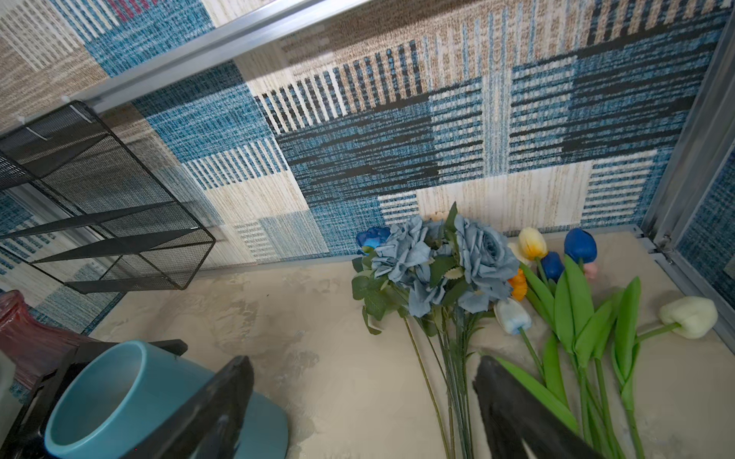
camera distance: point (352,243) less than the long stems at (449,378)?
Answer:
no
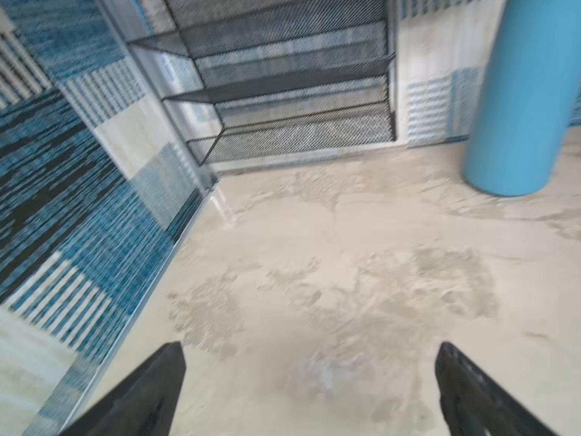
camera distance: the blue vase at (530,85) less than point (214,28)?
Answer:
yes
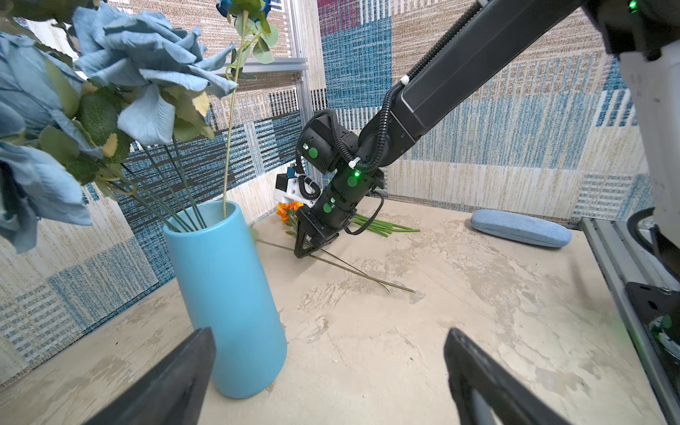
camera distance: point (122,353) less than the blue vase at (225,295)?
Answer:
no
